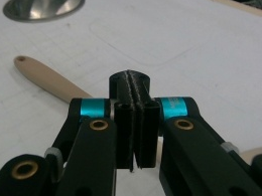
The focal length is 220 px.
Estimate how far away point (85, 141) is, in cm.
6.1
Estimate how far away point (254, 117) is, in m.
0.199
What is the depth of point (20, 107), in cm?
21.7
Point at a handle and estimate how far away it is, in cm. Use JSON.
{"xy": [47, 80], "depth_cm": 22.3}
